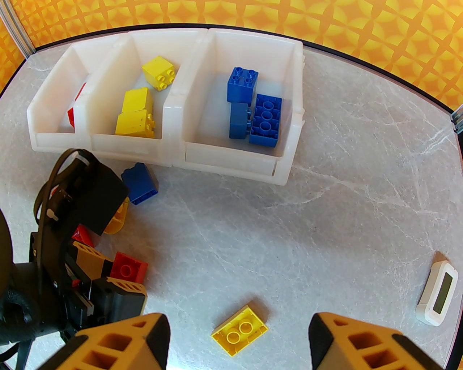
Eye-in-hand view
Looking through the gripper camera, what's the vertical distance between the gripper's aim line and the yellow oblong brick seen at x=240, y=328 in meters? Return JSON. Use signs: + is down.
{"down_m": 0.121}
Find the left/right offset of the yellow oblong brick seen at x=240, y=328 relative to the tips of the gripper. (in meters) Return JSON. Use signs: + is right.
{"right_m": 0.005}
Determine if the end effector, advanced 0.16 m along its pointing direction, would still be short of the yellow oblong brick seen at x=240, y=328. Return JSON.
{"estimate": false}
